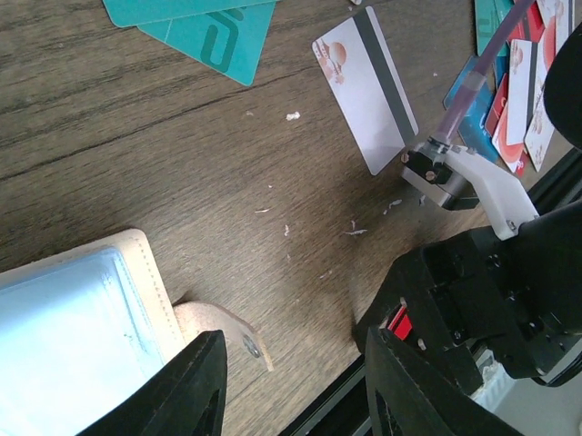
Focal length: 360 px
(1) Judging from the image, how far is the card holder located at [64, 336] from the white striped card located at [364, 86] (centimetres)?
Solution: 19.2 cm
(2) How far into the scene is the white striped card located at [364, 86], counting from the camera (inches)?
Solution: 8.3 in
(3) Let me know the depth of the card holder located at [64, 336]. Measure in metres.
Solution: 0.124 m
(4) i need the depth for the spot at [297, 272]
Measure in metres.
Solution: 0.197 m
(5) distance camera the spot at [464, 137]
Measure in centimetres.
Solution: 27.6 cm
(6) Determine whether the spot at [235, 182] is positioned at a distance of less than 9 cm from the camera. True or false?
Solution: False
